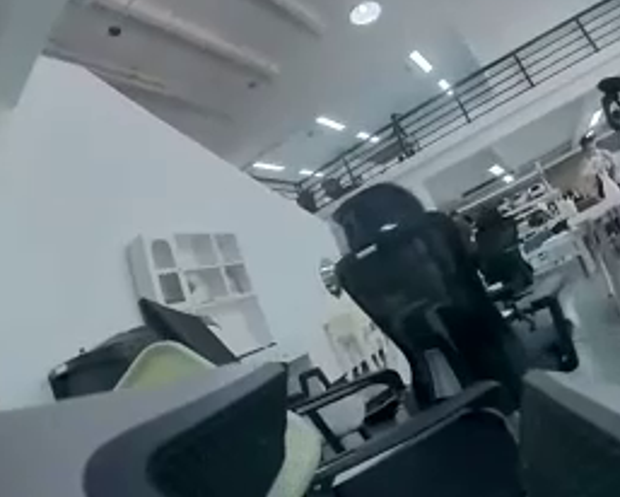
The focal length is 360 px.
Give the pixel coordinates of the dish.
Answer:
(273, 493)

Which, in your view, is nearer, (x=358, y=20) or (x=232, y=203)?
(x=232, y=203)

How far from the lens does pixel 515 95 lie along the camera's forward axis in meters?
4.647

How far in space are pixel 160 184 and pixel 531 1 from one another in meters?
5.980

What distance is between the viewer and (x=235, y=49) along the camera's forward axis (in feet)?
20.100

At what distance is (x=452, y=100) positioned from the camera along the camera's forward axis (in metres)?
5.425

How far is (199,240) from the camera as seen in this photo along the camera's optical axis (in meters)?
3.215

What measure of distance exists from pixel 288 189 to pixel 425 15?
430.0cm

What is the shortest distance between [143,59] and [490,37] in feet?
19.375

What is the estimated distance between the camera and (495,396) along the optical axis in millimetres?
525

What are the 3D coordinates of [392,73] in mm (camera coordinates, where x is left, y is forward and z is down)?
(-1401, 5979, -3184)

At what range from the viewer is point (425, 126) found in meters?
5.686

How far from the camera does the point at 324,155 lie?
730.4 cm

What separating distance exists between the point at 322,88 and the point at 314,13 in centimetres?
143.7

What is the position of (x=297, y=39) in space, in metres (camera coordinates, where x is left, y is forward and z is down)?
(0.388, 6.456, -4.028)

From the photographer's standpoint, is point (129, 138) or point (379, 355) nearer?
point (129, 138)

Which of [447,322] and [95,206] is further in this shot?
[95,206]

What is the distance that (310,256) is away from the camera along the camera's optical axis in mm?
4562
